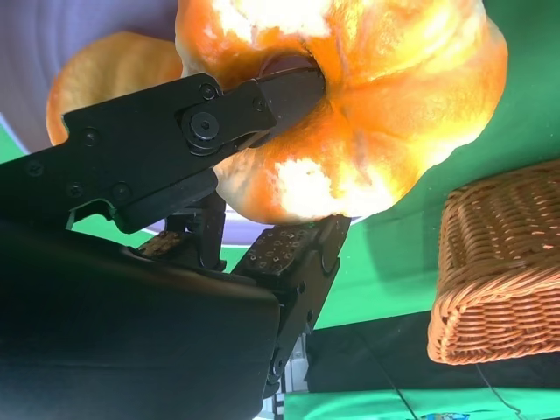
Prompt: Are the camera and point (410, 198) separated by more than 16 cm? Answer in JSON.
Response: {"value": true}

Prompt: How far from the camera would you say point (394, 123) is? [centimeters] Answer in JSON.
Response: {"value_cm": 9.2}

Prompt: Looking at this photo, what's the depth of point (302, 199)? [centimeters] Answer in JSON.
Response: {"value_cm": 10.5}

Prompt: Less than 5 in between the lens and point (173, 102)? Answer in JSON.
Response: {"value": true}

